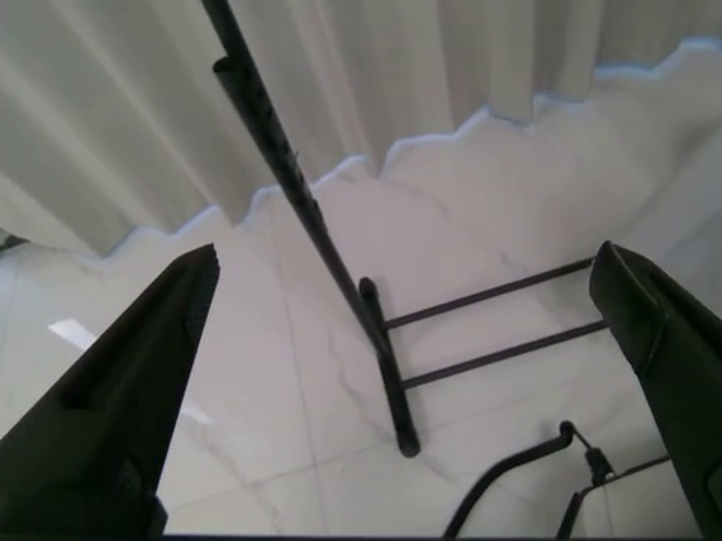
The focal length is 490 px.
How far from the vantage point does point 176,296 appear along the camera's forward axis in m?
0.190

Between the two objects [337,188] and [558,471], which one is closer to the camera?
[558,471]

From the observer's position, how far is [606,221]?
1097 millimetres

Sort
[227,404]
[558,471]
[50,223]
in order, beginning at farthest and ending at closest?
[50,223], [227,404], [558,471]

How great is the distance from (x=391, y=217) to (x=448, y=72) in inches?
14.68

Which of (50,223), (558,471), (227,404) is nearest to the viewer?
(558,471)

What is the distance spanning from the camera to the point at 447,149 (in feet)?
4.296

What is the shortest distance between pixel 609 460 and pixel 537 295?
0.347 meters

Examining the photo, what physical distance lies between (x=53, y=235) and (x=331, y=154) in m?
0.766

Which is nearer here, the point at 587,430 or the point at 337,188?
the point at 587,430

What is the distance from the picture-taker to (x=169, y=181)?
1246 millimetres

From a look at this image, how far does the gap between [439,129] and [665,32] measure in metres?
0.618

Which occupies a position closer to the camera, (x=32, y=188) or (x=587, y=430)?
(x=587, y=430)

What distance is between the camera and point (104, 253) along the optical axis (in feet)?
4.425

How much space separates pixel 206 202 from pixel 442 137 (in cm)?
66.6

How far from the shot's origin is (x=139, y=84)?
1.005m

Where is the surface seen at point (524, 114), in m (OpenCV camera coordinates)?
(0.423, -0.403, 1.260)

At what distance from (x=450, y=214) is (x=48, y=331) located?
3.564ft

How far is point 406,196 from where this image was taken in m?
1.262

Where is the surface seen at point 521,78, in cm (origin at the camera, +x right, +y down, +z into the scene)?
(39.0, -46.7, 118.2)

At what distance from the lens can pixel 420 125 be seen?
1.313 m

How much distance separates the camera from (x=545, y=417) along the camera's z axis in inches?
35.68

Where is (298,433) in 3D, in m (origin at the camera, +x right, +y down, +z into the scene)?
(-0.127, 0.333, 0.995)
